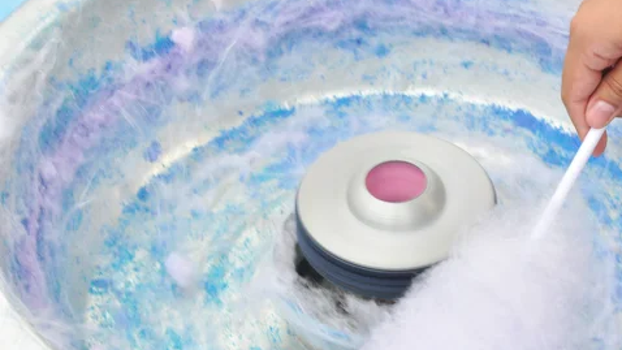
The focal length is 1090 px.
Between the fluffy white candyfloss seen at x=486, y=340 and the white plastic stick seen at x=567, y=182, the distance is 126 mm.
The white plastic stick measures 10 mm across.
